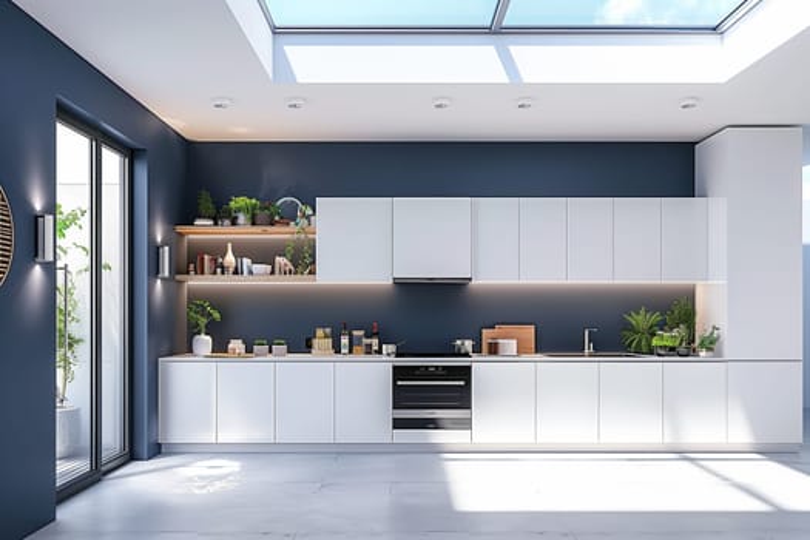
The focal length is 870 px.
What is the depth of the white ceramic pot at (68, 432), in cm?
585.5
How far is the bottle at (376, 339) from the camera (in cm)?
794.9
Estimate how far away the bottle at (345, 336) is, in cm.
786.3
